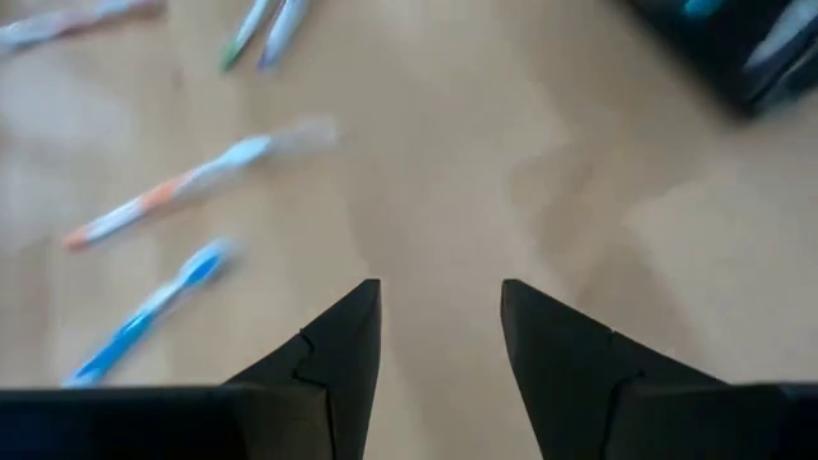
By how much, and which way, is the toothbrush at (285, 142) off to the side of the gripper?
9.4 cm to the left
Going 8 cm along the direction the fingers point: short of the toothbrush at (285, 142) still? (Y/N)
Y
